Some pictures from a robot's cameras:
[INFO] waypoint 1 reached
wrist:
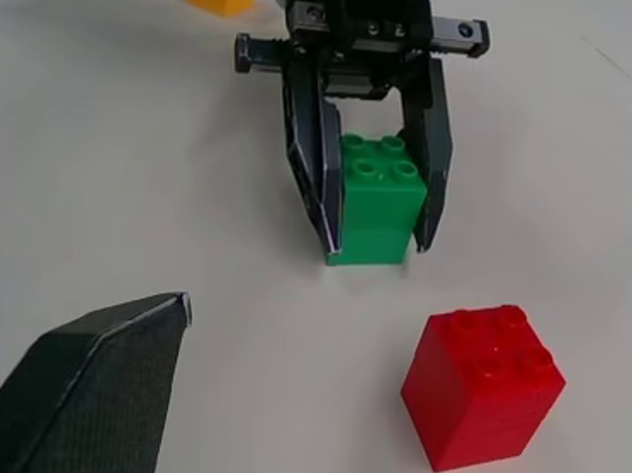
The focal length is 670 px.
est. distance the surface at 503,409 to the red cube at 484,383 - 1 cm
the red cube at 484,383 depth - 17 cm
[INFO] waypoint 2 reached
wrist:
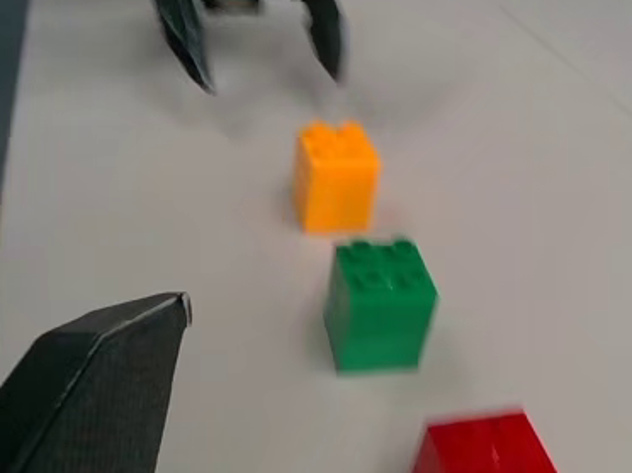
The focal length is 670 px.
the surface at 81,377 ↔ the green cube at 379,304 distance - 16 cm
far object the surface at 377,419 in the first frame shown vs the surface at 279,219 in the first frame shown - the surface at 279,219 in the first frame shown
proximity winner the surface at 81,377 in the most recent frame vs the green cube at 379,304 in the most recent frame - the surface at 81,377 in the most recent frame
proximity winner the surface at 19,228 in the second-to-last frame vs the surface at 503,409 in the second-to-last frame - the surface at 503,409 in the second-to-last frame
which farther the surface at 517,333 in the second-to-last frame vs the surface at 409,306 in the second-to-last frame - the surface at 409,306 in the second-to-last frame
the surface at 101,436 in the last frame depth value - 7 cm
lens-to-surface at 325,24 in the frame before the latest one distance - 24 cm
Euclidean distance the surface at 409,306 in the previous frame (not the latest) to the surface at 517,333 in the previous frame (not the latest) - 6 cm
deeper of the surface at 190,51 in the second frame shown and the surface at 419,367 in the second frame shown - the surface at 190,51 in the second frame shown
